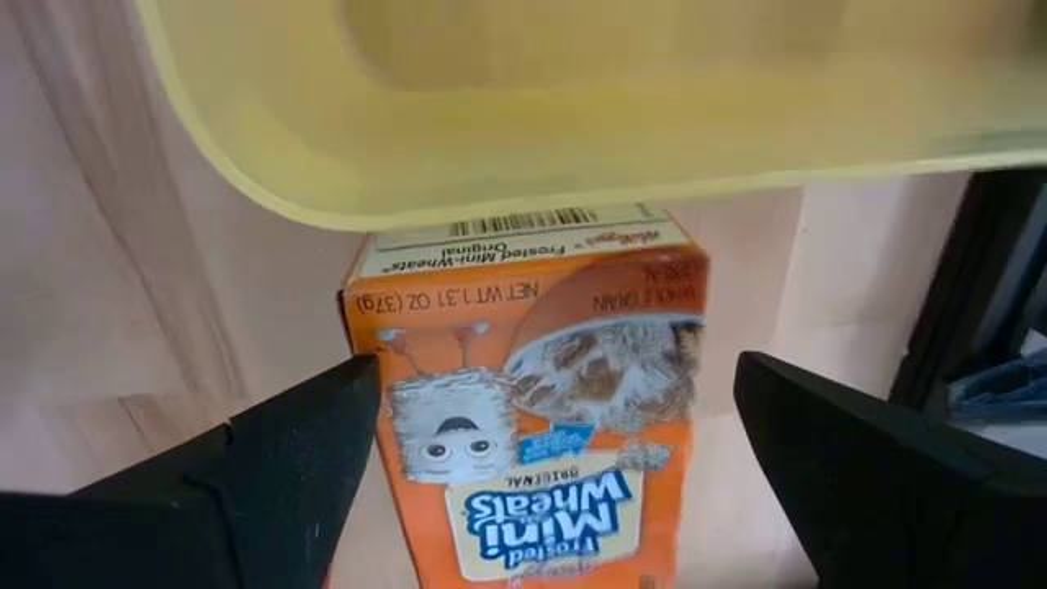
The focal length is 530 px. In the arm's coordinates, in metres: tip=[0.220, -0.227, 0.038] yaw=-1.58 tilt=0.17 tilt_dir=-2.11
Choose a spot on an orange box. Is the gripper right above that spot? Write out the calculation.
Orange box: at (525, 316)
Where the gripper would land: (565, 367)
Error right in the picture ~ -0.008 m
Error up in the picture ~ 0.013 m
Picture right, in the arm's axes = (cos(yaw), sin(yaw)) = (cos(-1.58), sin(-1.58)) = (-0.009, -1.000)
Picture up, in the arm's axes = (-sin(yaw), cos(yaw)) = (1.000, -0.009)
Move = error right * picture right + error up * picture up = -0.008 * (-0.009, -1.000) + 0.013 * (1.000, -0.009) = (0.013, 0.008) m
Goal = tip + move = (0.220, -0.227) + (0.013, 0.008) = (0.233, -0.219) m
Distance to move = sqrt(0.013**2 + 0.008**2) = 0.015 m
Lined up (within 0.02 m)? 0.015 < 0.02, so yes
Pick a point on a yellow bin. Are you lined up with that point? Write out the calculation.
Yellow bin: at (386, 113)
Where the gripper would land: (565, 367)
Error right in the picture ~ -0.035 m
Error up in the picture ~ 0.048 m
Picture right, in the arm's axes = (cos(yaw), sin(yaw)) = (cos(-1.58), sin(-1.58)) = (-0.009, -1.000)
Picture up, in the arm's axes = (-sin(yaw), cos(yaw)) = (1.000, -0.009)
Move = error right * picture right + error up * picture up = -0.035 * (-0.009, -1.000) + 0.048 * (1.000, -0.009) = (0.048, 0.035) m
Goal = tip + move = (0.220, -0.227) + (0.048, 0.035) = (0.268, -0.192) m
Distance to move = sqrt(0.048**2 + 0.035**2) = 0.059 m
Lined up (within 0.02 m)? 0.059 >= 0.02, so no
